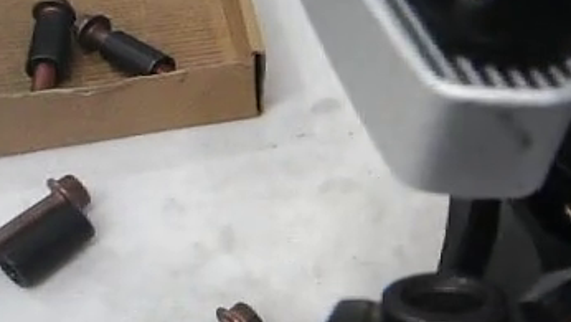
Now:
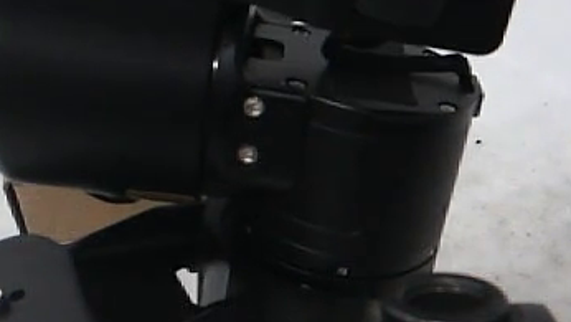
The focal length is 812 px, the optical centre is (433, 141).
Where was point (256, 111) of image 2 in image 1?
moved
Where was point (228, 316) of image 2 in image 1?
moved
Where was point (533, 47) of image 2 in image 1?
out of view
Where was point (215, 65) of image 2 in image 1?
moved
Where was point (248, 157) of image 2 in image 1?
moved
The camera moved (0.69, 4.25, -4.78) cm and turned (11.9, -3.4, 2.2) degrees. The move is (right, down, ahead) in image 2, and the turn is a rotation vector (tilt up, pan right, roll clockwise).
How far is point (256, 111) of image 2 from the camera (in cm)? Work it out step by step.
Same point in image 1: it moved, so can't triangulate
Depth by eye ~ 18.3 cm
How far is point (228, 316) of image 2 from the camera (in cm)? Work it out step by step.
Same point in image 1: it moved, so can't triangulate
Depth by eye ~ 20.3 cm
